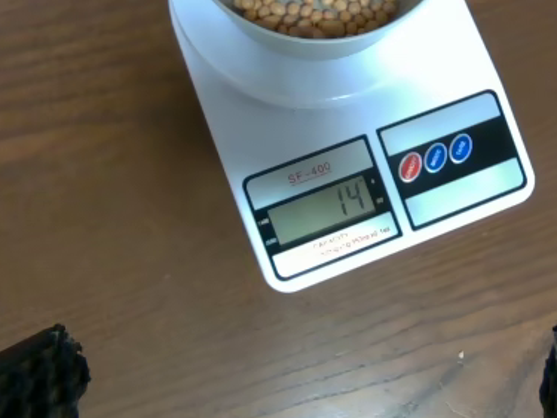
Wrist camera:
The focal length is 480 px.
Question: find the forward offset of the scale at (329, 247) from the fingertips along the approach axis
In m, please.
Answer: 0.136 meters

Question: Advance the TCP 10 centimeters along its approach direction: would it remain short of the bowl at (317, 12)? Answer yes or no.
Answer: yes

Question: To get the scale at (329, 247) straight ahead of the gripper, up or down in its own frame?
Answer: down

